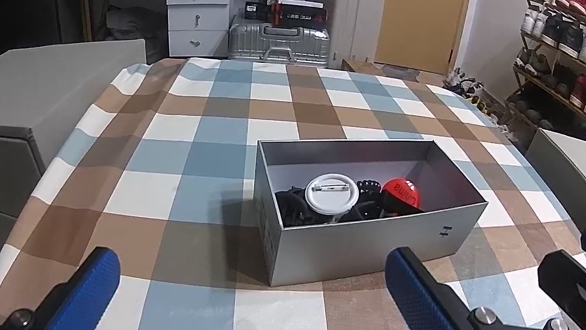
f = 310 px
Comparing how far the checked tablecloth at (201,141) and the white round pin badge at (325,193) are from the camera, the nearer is the white round pin badge.
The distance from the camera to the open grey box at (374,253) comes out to 208 millimeters.
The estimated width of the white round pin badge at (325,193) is 42 millimeters.
